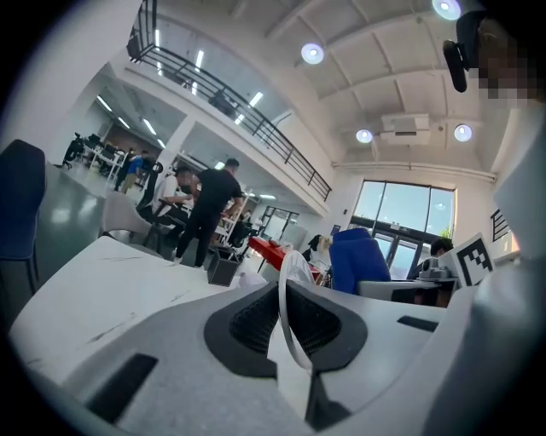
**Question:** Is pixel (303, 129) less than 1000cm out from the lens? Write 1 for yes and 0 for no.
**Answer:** 1

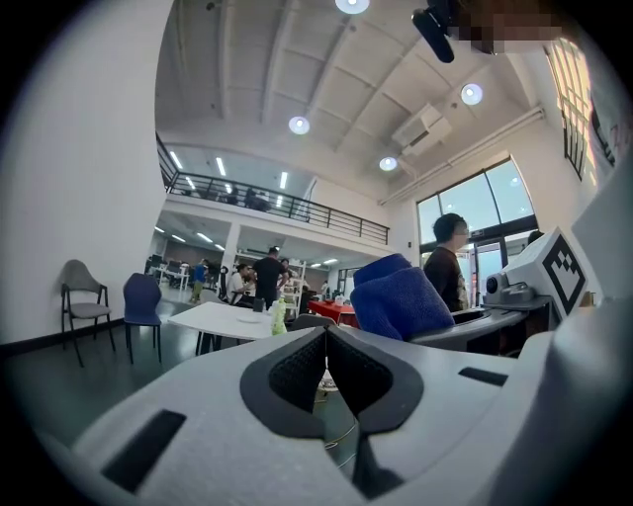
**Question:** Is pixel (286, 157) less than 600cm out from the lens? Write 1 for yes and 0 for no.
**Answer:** 1

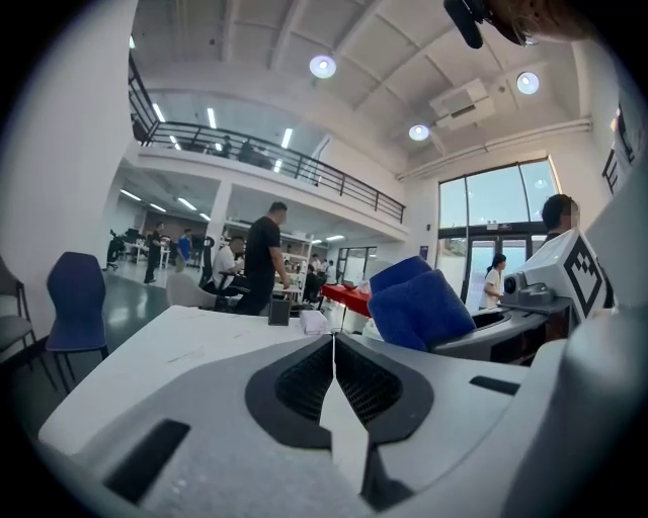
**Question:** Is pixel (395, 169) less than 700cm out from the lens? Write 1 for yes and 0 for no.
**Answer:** 1

